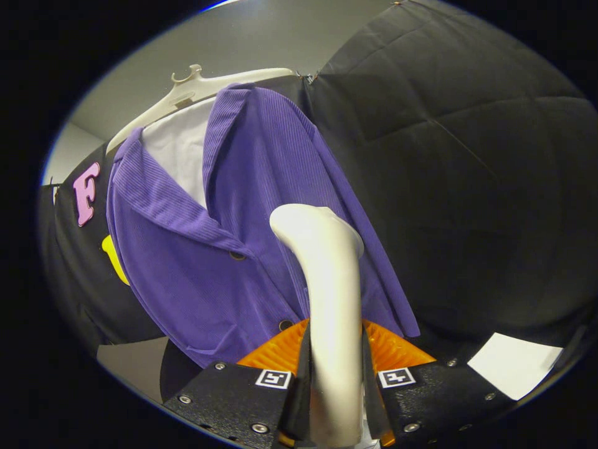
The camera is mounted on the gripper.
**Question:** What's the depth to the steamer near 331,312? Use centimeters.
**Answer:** 10.5

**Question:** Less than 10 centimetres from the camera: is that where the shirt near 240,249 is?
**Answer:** No.

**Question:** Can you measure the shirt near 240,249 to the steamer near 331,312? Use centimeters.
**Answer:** 14.2

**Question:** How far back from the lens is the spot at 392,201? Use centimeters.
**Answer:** 75.0

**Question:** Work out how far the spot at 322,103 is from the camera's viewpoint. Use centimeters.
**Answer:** 95.7

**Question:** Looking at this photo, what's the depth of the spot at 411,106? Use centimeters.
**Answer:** 48.7

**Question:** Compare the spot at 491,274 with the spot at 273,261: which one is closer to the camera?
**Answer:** spot at 273,261

